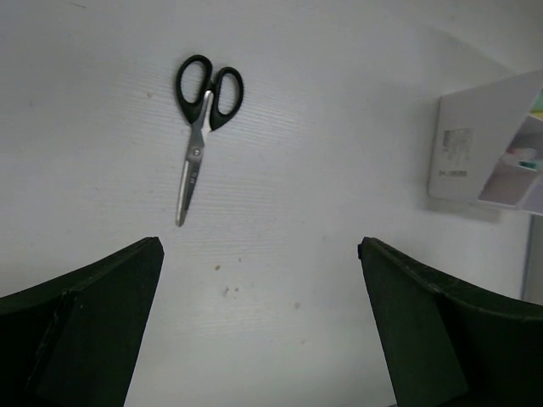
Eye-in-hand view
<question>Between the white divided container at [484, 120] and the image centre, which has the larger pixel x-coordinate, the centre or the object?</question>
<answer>the object</answer>
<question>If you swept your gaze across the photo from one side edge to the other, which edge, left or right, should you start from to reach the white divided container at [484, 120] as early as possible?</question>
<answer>right</answer>
